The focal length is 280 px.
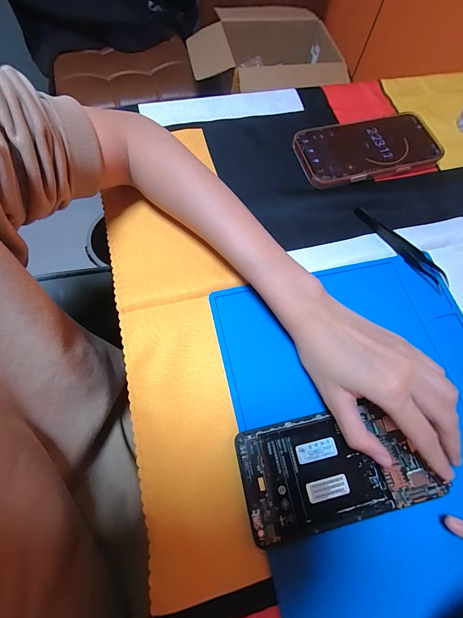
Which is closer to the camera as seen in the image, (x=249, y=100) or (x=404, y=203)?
(x=404, y=203)

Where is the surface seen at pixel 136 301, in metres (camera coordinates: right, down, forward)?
(-0.087, -0.007, 0.259)

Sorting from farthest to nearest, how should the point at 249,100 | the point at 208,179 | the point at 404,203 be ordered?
the point at 249,100
the point at 404,203
the point at 208,179

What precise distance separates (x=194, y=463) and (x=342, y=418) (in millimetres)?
113

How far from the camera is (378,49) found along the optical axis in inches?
39.45

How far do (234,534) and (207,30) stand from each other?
1.066 meters

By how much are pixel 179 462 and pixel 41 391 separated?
0.144 m

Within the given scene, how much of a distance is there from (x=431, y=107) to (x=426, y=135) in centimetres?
9.1

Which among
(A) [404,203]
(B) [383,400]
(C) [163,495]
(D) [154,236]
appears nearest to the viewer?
(B) [383,400]

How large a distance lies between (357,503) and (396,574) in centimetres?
5.0

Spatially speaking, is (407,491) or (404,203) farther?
(404,203)

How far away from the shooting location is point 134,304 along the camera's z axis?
0.258m

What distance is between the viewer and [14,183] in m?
0.181

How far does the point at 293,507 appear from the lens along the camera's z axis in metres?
0.202

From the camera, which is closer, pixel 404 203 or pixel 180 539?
pixel 180 539

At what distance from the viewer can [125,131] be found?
0.848 ft

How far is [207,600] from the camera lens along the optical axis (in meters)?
0.186

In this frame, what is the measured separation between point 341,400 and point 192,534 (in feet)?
0.453

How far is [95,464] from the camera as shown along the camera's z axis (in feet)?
1.013

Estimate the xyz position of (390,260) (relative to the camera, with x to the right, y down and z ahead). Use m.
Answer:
(0.159, -0.048, 0.284)

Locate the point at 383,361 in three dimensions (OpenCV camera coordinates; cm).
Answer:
(10.2, 3.5, 19.2)

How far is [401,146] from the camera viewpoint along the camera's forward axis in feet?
1.094

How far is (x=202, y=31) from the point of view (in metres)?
0.765
